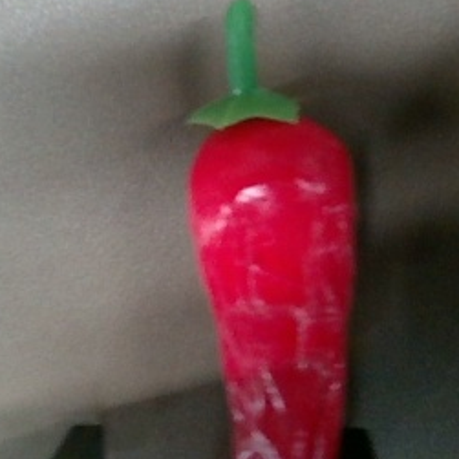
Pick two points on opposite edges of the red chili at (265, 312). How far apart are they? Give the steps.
Real span: about 2.3 cm
Edges: (214, 312), (348, 312)
Span in the image = 348 - 214 = 134 px
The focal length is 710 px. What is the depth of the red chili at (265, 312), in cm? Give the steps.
Depth = focal length * real span / span in the image = 710 * 2.3 / 134 = 12.2 cm
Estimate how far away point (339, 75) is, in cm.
13.6
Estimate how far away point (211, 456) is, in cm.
15.8
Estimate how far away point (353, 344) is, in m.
0.15
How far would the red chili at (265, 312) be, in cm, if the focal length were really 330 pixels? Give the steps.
Depth = focal length * real span / span in the image = 330 * 2.3 / 134 = 5.7 cm
